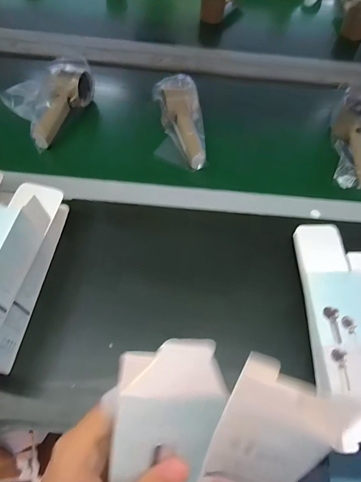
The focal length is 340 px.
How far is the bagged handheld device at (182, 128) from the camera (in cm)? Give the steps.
Edge pixels: (170, 76), (194, 170)
True span ≈ 16.2 cm
Span in the image = √((194 - 170)² + (170 - 76)²) = 97 px
Depth = focal length · true span / span in the image = 340 · 16.2 / 97 = 56.8 cm
